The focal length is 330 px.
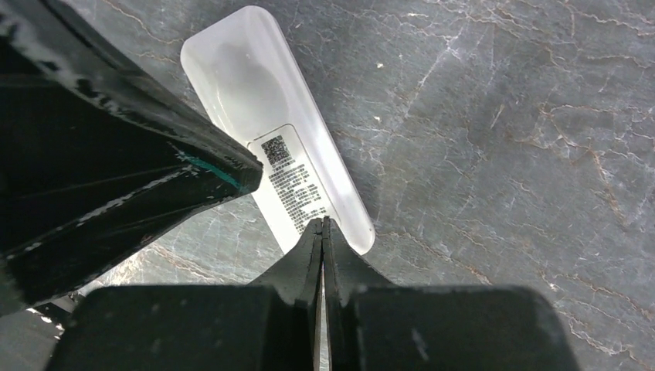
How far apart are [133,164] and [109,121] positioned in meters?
0.016

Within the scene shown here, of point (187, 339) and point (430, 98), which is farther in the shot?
point (430, 98)

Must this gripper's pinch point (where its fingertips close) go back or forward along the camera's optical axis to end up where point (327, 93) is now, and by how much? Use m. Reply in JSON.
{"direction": "forward", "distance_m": 0.022}

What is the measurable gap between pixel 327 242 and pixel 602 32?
16.8cm

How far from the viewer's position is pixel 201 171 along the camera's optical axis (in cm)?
10.7

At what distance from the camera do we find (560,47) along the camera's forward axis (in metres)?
0.161

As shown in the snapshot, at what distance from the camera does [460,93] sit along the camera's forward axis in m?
0.168

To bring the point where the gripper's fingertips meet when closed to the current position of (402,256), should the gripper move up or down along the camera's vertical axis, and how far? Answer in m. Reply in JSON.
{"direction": "down", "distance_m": 0.023}

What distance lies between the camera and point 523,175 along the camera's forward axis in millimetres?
178

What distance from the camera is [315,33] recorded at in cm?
16.4

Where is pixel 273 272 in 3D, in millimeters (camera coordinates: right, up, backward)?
(-14, -22, -86)

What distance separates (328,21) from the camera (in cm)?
16.2

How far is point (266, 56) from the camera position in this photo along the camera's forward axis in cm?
14.9

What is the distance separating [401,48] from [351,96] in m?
0.033

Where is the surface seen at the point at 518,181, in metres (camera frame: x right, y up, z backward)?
(0.104, 0.002, -0.179)

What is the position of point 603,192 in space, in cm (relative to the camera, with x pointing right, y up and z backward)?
(15.0, -0.3, -17.8)

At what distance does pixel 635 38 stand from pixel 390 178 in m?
0.133

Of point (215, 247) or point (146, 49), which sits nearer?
point (146, 49)

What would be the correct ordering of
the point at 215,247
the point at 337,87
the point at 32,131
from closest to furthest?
the point at 32,131 < the point at 337,87 < the point at 215,247

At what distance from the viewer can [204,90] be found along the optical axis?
15.4 centimetres

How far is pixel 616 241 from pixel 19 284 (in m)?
0.258

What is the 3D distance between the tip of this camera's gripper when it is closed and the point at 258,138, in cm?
5.0

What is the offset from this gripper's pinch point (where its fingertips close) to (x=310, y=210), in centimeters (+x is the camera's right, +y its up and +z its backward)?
(-0.6, 0.5, -1.5)

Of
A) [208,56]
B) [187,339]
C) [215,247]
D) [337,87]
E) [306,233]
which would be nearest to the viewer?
[187,339]

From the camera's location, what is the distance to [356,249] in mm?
171

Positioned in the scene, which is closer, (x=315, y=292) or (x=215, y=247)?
(x=315, y=292)

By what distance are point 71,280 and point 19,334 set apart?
19.6cm
